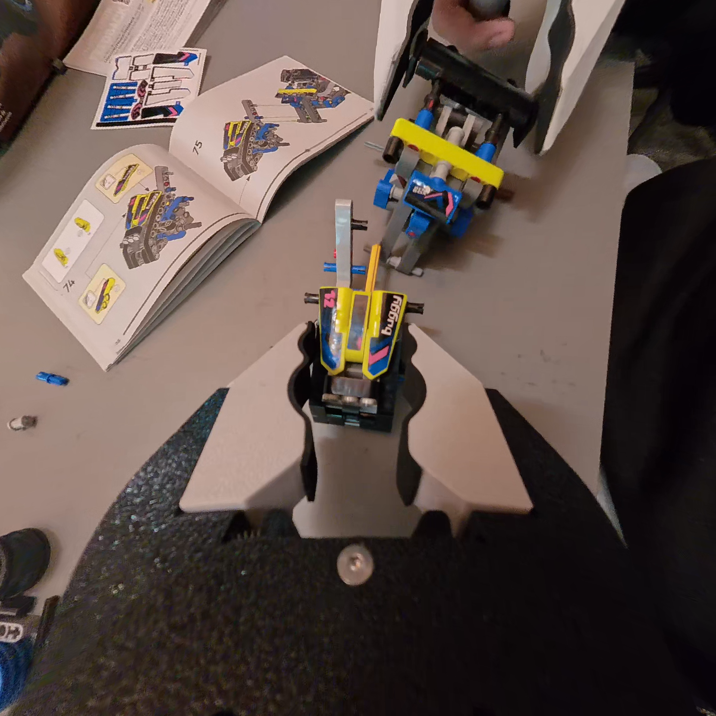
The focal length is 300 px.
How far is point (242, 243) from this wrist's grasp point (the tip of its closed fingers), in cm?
11.4

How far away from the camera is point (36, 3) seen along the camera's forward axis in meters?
0.24

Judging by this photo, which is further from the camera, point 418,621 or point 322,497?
point 322,497

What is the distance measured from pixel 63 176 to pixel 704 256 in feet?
1.43

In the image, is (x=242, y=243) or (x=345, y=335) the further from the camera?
(x=242, y=243)

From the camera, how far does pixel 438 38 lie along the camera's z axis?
9.57 inches

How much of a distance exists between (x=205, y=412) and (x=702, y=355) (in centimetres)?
23.0

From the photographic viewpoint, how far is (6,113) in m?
0.24

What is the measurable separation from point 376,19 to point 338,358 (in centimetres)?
31.5

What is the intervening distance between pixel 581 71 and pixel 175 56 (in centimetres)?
30.8

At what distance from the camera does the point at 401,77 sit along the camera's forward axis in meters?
0.14

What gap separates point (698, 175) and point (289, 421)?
0.29 meters

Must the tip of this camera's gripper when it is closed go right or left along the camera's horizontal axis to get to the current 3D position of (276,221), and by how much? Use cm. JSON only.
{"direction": "left", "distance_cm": 5.7}

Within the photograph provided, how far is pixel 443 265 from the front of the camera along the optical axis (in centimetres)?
19.0

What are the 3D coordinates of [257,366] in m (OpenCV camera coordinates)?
(-0.035, 0.003, 0.105)

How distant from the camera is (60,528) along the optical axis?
0.534 feet

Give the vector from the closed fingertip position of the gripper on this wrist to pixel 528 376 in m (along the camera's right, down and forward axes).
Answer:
(0.095, 0.025, 0.015)

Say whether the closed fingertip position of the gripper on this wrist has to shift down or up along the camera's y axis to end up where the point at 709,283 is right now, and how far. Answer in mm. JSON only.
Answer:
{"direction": "up", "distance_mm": 26}

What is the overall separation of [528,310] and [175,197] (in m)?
0.23

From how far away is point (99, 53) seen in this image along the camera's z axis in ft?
0.87

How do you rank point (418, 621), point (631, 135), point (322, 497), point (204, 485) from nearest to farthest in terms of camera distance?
point (418, 621), point (204, 485), point (322, 497), point (631, 135)

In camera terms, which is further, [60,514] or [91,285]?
[91,285]

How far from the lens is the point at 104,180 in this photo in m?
0.20

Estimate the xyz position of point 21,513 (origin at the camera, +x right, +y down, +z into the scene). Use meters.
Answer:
(-0.186, 0.086, 0.166)

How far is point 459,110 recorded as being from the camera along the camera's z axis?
0.14 meters

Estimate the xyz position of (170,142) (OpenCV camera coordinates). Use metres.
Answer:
(-0.141, -0.162, 0.226)

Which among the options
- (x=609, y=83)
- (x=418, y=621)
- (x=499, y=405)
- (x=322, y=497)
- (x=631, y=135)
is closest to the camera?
(x=418, y=621)
